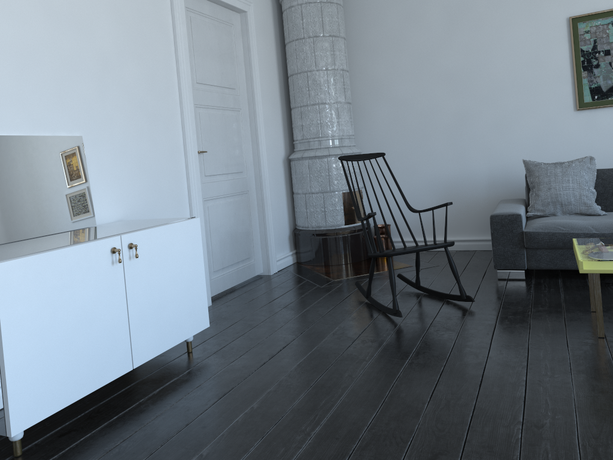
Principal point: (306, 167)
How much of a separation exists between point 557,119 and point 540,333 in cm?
255

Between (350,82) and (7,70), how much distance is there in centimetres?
348

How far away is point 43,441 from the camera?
2.04 m

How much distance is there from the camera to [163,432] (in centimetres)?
203

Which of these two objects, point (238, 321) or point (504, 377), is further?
point (238, 321)

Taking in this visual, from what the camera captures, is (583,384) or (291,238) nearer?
(583,384)

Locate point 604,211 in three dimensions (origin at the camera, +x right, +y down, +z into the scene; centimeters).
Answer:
(224, 33, 395)

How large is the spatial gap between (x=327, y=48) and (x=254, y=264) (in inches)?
82.4

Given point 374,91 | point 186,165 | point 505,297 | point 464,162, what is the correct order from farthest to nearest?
point 374,91, point 464,162, point 186,165, point 505,297

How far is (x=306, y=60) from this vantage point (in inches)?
195

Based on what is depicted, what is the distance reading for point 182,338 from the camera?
2719mm

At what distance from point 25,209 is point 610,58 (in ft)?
14.8

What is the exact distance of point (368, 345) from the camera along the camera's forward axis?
2.76m

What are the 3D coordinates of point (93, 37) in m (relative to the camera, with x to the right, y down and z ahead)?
(-1.24, -0.75, 3.06)

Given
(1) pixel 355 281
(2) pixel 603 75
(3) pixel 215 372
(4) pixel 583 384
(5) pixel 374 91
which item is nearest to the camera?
(4) pixel 583 384

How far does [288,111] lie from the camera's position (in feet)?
17.5

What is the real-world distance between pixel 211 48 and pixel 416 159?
2261mm

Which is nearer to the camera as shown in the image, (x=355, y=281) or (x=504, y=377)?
(x=504, y=377)

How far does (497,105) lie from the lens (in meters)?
4.86

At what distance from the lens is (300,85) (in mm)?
4991

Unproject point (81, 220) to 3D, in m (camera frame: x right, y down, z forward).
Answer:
(-1.21, 0.28, 2.83)

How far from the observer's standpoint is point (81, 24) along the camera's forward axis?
118 inches

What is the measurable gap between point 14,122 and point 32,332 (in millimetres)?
1108
